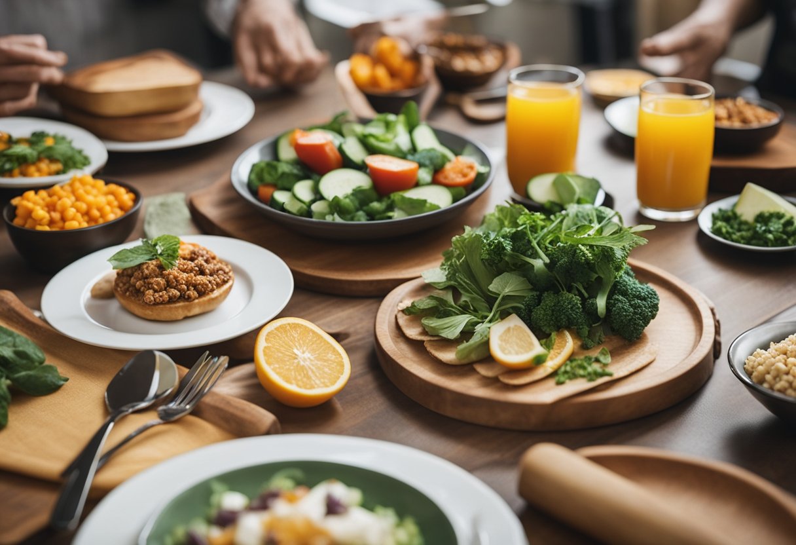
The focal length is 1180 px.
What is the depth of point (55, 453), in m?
0.88
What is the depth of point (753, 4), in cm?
166.8
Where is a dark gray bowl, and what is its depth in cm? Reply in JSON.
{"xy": [357, 226], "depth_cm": 114.8}
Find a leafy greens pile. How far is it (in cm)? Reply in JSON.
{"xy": [540, 278], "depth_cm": 100.2}
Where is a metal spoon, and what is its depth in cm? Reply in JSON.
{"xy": [120, 402], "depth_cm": 92.3}
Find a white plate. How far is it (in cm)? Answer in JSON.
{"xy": [184, 333], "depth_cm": 100.4}
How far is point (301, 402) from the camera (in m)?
0.94
